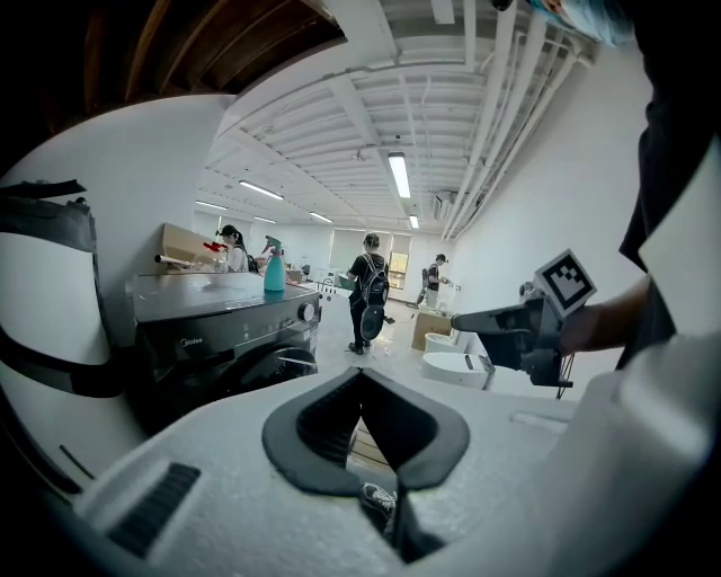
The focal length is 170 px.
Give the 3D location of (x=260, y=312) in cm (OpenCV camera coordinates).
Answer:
(-26.7, 7.3, 41.9)

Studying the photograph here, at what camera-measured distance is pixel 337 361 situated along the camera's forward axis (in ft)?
6.76

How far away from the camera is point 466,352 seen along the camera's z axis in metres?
2.05

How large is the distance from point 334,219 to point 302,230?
1.12 meters

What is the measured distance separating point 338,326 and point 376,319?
1201mm

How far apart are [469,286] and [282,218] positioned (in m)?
5.45

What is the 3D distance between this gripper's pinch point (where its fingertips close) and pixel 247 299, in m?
0.46

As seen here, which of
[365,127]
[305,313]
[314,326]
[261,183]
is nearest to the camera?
[305,313]

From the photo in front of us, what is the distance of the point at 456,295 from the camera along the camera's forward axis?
3611 millimetres

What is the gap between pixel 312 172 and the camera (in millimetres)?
2972

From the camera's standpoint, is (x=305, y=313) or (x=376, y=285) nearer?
(x=305, y=313)

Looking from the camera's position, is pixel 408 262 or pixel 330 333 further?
pixel 408 262

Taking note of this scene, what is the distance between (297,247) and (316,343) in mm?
5168

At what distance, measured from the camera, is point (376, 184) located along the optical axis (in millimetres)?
3151

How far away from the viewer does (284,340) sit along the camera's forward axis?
1.701 feet

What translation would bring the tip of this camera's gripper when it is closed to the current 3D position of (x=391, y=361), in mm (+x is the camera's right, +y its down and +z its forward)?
(429, 1000, 2124)

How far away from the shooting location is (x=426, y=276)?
3.61m

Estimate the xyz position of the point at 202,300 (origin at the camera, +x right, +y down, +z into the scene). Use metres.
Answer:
(-0.404, 0.038, 0.344)

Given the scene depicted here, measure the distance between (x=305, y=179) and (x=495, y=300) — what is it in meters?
3.99

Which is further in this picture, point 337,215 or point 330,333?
point 337,215

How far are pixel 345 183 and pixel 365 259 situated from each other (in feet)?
7.41

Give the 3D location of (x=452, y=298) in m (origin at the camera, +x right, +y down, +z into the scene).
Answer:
(2.153, 0.294, 3.693)

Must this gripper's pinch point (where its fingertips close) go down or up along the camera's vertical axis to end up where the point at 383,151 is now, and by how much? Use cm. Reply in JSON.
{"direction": "up", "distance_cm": 183.0}

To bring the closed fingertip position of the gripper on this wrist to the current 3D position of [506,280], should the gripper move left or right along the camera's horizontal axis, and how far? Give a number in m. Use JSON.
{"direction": "right", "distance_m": 1.602}

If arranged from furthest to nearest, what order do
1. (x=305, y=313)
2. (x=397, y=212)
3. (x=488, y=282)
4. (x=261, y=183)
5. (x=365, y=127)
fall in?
1. (x=397, y=212)
2. (x=261, y=183)
3. (x=488, y=282)
4. (x=365, y=127)
5. (x=305, y=313)

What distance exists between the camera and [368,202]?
4199 mm

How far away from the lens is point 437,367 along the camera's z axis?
4.620ft
